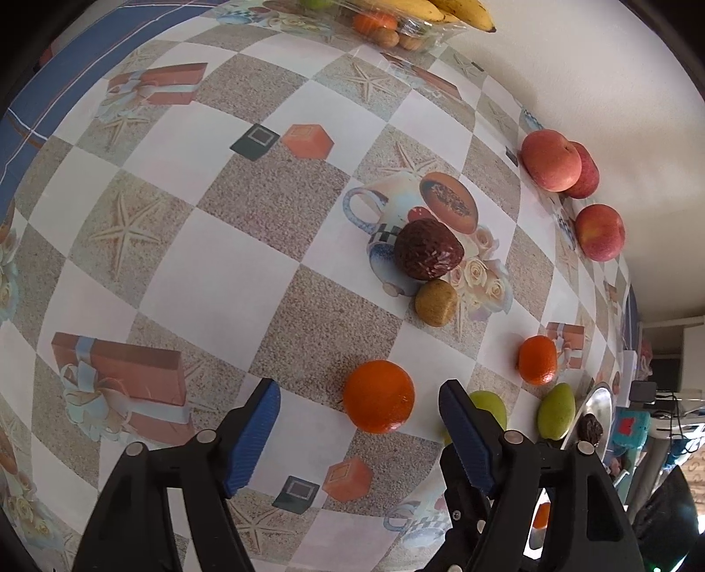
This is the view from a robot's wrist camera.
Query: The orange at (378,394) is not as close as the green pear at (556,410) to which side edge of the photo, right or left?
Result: right
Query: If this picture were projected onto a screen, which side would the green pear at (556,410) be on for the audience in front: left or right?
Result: right
